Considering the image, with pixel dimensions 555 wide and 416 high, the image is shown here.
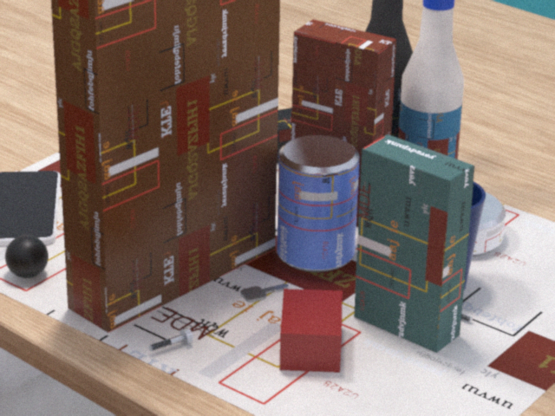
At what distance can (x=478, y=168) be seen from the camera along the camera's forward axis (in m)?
1.67

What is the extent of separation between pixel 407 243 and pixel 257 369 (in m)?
0.17

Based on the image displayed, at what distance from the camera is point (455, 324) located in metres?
1.38

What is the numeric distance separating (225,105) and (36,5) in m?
0.74

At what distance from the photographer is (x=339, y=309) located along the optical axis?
1.35 m

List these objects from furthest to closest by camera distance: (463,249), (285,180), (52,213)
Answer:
(52,213)
(285,180)
(463,249)

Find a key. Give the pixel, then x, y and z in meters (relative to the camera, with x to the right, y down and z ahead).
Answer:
[260,292], at (-0.015, 0.077, 1.441)

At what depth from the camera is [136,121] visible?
1314mm

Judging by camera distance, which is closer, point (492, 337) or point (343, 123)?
point (492, 337)

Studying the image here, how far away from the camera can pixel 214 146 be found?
1397 millimetres

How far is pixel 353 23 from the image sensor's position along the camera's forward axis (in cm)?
201.7

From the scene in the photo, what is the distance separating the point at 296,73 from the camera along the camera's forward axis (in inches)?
59.68

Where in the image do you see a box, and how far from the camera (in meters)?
(413, 241), 1.333 meters

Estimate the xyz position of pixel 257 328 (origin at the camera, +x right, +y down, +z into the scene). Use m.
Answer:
(-0.018, 0.106, 1.393)

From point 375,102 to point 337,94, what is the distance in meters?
0.04

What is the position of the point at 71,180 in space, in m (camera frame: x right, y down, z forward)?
(-0.174, -0.023, 1.341)

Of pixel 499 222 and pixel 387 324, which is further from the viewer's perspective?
pixel 499 222

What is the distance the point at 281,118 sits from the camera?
1.68 m

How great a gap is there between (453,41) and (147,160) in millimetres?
733
